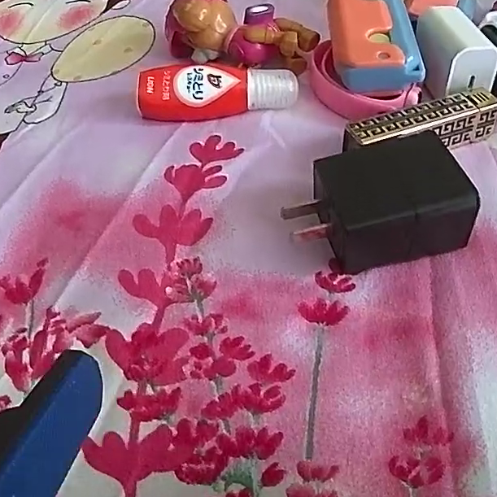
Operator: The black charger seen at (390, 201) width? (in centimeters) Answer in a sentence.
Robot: The physical width of the black charger seen at (390, 201) comes out to 5.6 cm.
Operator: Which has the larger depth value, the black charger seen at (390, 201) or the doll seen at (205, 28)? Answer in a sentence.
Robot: Checking the black charger seen at (390, 201) against the doll seen at (205, 28), the farther from the camera turns out to be the doll.
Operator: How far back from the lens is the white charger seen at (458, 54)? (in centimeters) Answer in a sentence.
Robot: Judging by eye, the white charger seen at (458, 54) is 21.6 cm from the camera.
